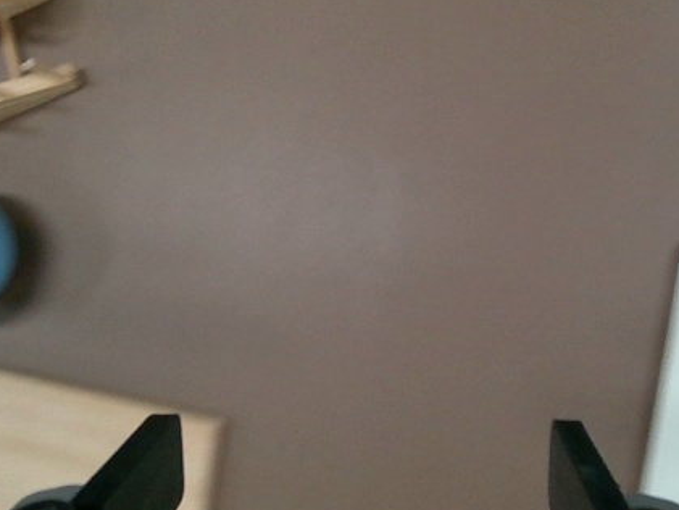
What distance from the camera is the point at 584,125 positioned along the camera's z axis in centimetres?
51.8

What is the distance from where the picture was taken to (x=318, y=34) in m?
0.58

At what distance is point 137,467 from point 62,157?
0.59 m

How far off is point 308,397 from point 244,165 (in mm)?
224

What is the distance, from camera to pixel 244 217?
601 millimetres

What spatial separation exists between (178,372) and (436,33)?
0.40m

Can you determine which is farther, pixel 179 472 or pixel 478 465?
pixel 478 465

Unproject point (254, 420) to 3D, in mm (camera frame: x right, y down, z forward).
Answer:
(-77, 152, 597)

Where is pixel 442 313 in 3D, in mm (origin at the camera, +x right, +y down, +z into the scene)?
(92, 52, 551)

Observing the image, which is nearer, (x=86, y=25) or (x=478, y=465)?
(x=478, y=465)

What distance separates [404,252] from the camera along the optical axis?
56.0 cm

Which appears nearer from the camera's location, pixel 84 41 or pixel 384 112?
pixel 384 112

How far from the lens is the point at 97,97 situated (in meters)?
0.64

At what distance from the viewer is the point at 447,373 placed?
550 millimetres

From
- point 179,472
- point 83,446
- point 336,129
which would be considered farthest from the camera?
point 83,446

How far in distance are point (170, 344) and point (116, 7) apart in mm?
340

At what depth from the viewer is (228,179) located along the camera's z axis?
0.61 metres

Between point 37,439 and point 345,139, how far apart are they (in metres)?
0.41

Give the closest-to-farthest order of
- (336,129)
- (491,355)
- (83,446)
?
(491,355) → (336,129) → (83,446)

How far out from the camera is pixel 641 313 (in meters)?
0.51

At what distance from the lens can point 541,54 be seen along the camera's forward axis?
528 mm

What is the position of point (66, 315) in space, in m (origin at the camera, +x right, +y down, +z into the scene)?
(-0.266, 0.058, 0.650)

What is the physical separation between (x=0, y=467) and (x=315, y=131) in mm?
445
